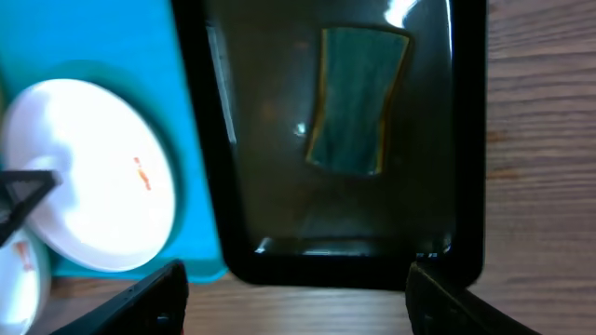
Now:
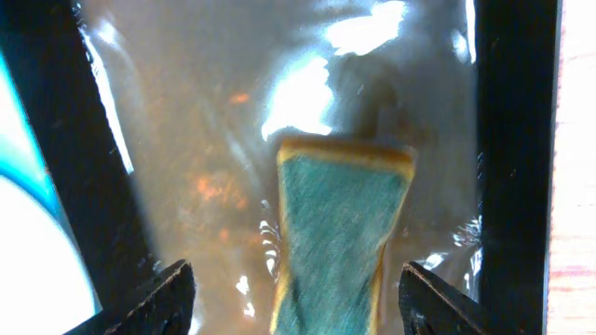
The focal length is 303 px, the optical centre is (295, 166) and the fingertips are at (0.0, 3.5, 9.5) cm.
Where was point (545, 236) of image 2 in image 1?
[484, 88]
